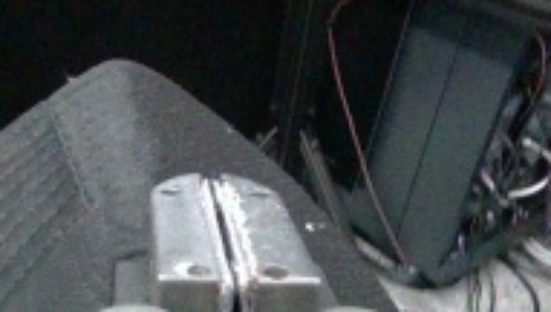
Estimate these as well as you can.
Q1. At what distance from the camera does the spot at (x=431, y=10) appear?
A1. 139 centimetres

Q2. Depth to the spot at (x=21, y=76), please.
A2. 119 centimetres

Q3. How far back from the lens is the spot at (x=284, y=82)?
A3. 159 centimetres

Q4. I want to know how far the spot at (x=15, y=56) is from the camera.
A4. 116 centimetres

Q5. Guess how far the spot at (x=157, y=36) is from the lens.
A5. 137 centimetres

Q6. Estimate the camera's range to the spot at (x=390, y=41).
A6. 147 centimetres

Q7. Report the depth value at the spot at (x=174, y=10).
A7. 136 centimetres

